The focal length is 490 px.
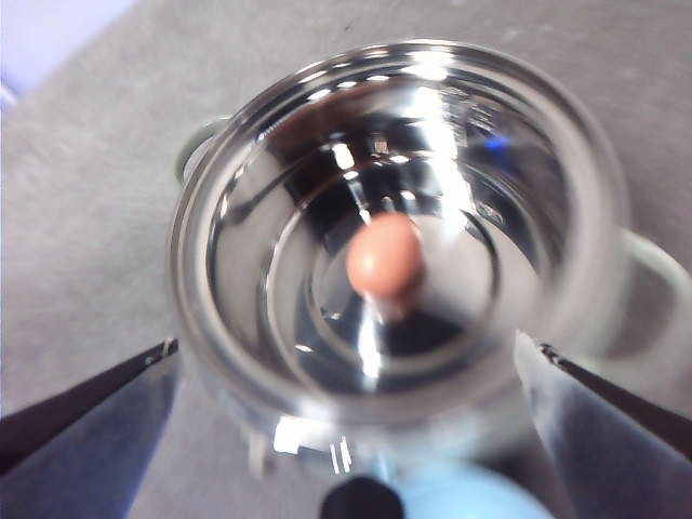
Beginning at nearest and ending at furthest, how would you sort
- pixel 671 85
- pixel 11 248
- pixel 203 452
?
pixel 203 452 → pixel 671 85 → pixel 11 248

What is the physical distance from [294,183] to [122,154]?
29.6 centimetres

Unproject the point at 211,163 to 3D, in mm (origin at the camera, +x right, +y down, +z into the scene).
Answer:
(-85, -56, 289)

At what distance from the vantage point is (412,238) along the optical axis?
0.292m

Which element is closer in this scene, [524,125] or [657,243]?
[524,125]

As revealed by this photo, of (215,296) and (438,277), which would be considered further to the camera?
(438,277)

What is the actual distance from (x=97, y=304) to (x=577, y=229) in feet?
1.298

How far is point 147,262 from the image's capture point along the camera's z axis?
17.54 inches

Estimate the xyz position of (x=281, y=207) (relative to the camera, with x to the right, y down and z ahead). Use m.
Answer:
(-0.047, -0.033, 0.316)

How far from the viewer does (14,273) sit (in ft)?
1.566

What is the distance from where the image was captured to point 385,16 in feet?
1.735

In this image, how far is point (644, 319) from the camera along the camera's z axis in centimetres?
32.2

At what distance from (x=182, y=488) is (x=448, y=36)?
46.4 cm

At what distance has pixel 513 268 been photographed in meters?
0.316

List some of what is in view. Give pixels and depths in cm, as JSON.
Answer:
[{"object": "egg", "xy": [384, 257], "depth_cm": 28.8}]

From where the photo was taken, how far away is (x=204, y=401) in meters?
0.371

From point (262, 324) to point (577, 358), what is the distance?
0.575 ft

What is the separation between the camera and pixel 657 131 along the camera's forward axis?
0.382 metres
